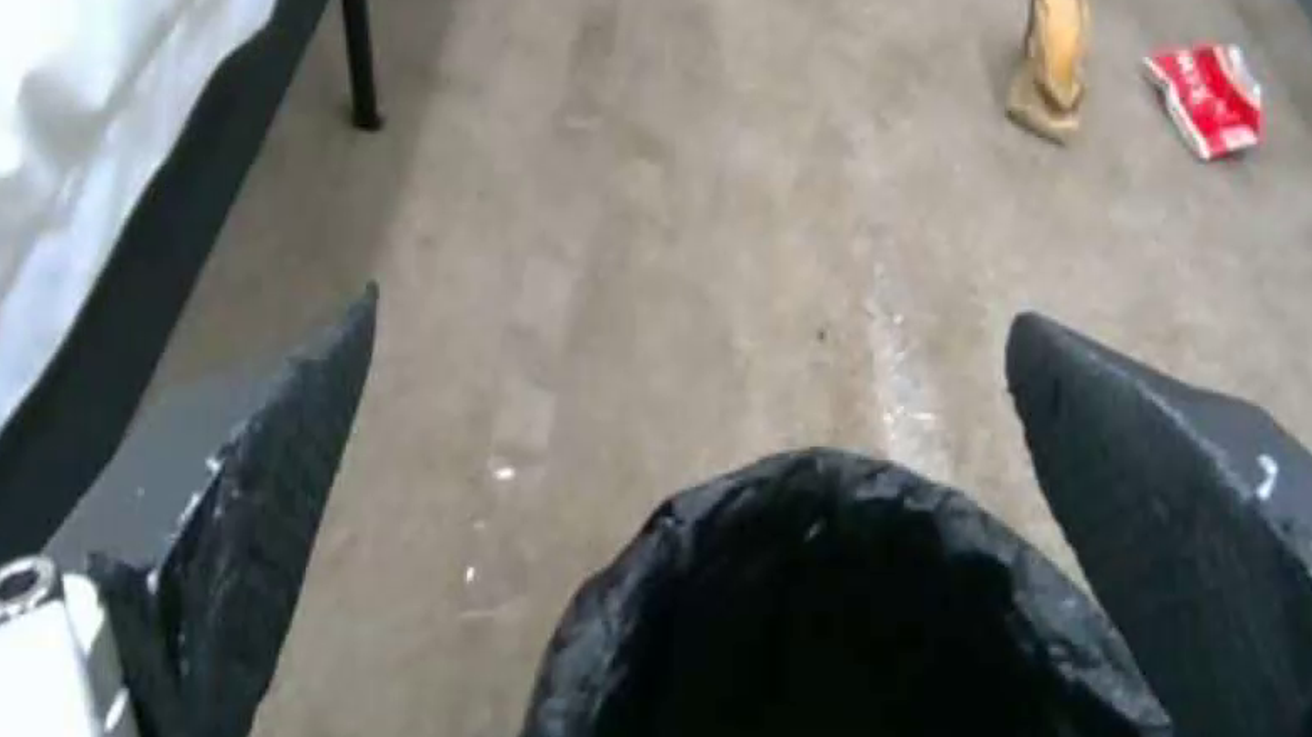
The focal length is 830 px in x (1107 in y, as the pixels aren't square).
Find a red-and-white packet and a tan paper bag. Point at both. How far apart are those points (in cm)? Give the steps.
Red-and-white packet: pixel (1205, 99), depth ≈ 107.2 cm
Tan paper bag: pixel (1050, 59), depth ≈ 99.7 cm
Difference in the image plane ≈ 24.3 cm
Depth difference = 107.2 − 99.7 = 7.5 cm
Total distance = √(difference in the image plane² + depth difference²) = √(24.3² + 7.5²) = 25.4 cm
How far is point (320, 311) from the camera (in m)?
0.73
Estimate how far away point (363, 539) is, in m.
0.61
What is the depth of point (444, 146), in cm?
86.4
